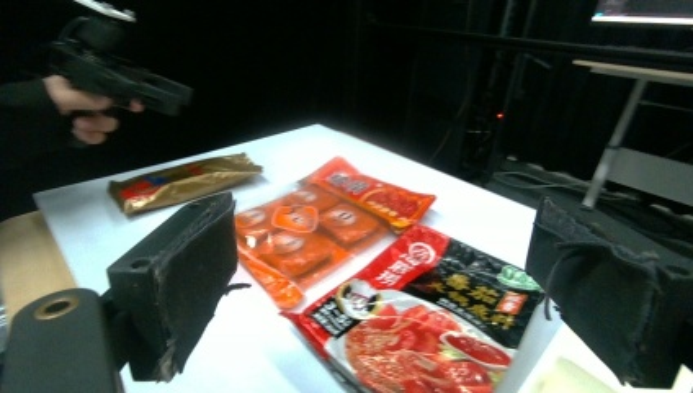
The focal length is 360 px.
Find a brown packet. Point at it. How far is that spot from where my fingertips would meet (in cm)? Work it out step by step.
Where the fingertips would meet: at (373, 216), depth ≈ 11.2 cm
Brown packet: at (172, 185), depth ≈ 46.8 cm
Ahead = object depth - fingertip depth = 46.8 - 11.2 = 35.6 cm
Right of the fingertips ≈ -23.8 cm
Down from the fingertips ≈ -2.0 cm
Total distance = sqrt(ahead^2 + right^2 + down^2) = sqrt(35.6^2 + (-23.8)^2 + (-2.0)^2) = 42.9 cm
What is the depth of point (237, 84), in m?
1.294
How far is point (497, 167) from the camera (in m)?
2.151
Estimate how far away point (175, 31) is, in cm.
106.4
